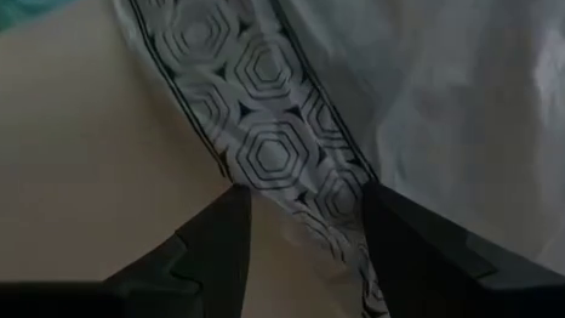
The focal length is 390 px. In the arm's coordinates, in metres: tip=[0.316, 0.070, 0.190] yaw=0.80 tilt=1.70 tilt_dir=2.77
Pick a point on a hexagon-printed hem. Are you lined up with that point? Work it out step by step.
Hexagon-printed hem: pixel (272, 142)
Where the gripper would land if lowered vertically: (310, 202)
Gap right in the picture ≈ -0.019 m
Gap up in the picture ≈ -0.002 m
Picture right, in the arm's axes = (cos(yaw), sin(yaw)) = (cos(0.80), sin(0.80)) = (0.697, 0.717)
Picture up, in the arm's axes = (-sin(yaw), cos(yaw)) = (-0.717, 0.697)
Move = gap right * picture right + gap up * picture up = -0.019 * (0.697, 0.717) + (-0.002) * (-0.717, 0.697) = (-0.012, -0.015) m
Target = tip + move = (0.316, 0.070) + (-0.012, -0.015) = (0.304, 0.055) m
Distance to move = sqrt((-0.012)^2 + (-0.015)^2) = 0.019 m
Lined up (within 0.02 m)? 0.019 < 0.02, so yes
